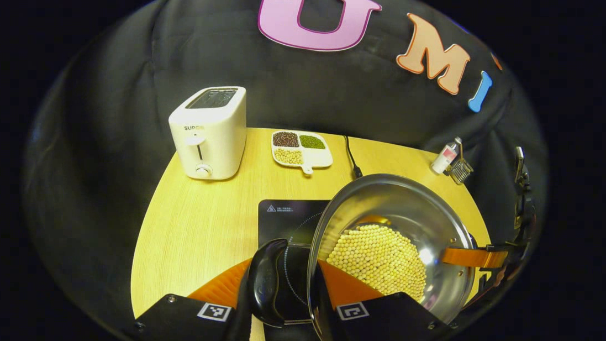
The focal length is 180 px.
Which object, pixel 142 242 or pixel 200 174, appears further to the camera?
pixel 200 174

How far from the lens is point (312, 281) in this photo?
97 mm

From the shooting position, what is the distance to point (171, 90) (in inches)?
13.62

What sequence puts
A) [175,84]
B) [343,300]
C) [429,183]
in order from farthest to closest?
[429,183] > [175,84] > [343,300]

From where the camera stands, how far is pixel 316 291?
3.36 inches

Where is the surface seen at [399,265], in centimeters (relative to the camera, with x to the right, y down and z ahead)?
(13.7, 14.1, 18.1)

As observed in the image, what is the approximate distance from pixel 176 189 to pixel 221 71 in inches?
13.94

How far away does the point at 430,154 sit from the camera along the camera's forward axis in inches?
27.15

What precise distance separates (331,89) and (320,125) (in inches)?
5.45

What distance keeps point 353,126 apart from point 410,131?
249mm

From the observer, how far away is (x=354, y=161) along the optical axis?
466 mm

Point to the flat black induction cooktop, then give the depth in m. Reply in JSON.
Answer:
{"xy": [284, 216], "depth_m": 0.248}

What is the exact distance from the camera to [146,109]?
1.035ft

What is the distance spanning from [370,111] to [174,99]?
1.941ft

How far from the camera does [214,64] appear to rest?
33.7 cm

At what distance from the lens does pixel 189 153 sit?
10.23 inches

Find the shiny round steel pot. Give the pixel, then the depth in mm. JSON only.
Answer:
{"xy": [428, 219], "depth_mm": 209}

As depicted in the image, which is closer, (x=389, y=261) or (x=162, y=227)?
(x=389, y=261)

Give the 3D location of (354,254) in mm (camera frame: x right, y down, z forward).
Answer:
(67, 114, 187)
